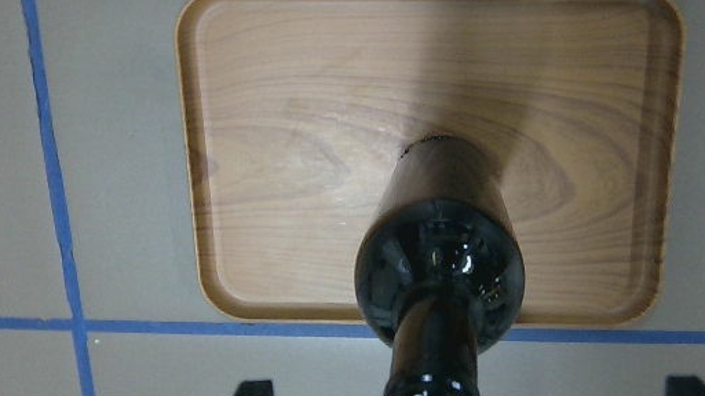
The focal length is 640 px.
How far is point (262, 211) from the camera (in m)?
0.428
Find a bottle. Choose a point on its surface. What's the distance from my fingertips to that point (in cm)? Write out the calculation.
Where the fingertips would meet: at (464, 392), depth ≈ 16.0 cm
Bottle: at (441, 271), depth ≈ 24.1 cm
Ahead = object depth - fingertip depth = 24.1 - 16.0 = 8.1 cm
Right of the fingertips ≈ -0.3 cm
Down from the fingertips ≈ -1.7 cm
Straight-line distance = √(ahead² + right² + down²) = √(8.1² + (-0.3)² + (-1.7)²) = 8.3 cm
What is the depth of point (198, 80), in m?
0.408
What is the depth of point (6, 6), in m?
0.403
